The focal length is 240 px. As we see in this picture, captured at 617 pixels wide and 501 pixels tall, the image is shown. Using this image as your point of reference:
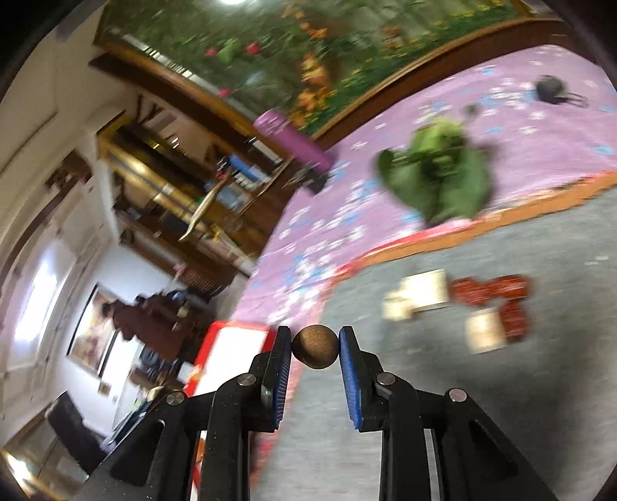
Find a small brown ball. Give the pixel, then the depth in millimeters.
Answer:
(315, 345), 112 millimeters

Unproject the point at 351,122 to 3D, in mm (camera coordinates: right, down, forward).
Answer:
(222, -830, 1099)

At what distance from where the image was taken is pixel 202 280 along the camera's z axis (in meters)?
4.007

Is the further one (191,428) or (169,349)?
(169,349)

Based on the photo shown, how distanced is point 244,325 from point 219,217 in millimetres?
937

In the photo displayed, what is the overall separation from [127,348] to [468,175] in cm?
516.4

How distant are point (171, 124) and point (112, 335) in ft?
13.708

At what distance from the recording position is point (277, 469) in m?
0.181

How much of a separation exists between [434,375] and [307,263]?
0.925ft

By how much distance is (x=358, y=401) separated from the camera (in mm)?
71

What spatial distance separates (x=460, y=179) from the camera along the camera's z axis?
0.547ft

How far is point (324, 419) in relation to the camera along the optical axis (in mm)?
186

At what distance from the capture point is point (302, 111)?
116.9 centimetres

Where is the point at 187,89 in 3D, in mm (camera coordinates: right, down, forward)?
(-811, -1221, 1053)

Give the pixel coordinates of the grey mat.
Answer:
[501,385]

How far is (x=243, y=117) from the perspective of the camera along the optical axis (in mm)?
1252

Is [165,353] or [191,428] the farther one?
[165,353]

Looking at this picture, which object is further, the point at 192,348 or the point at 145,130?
the point at 192,348

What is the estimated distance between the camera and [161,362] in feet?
11.543
